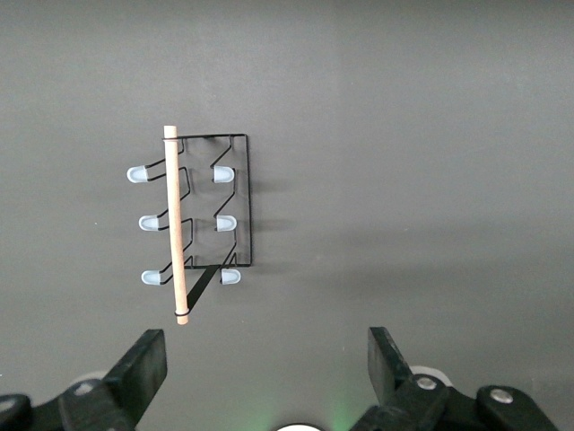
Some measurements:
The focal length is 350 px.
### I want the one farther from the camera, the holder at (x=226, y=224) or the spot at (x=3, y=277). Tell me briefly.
Farther: the spot at (x=3, y=277)

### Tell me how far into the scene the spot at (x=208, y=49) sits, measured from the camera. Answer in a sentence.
It's roughly 53.9 centimetres from the lens.

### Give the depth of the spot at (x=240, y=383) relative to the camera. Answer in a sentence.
It's 66.5 centimetres away.

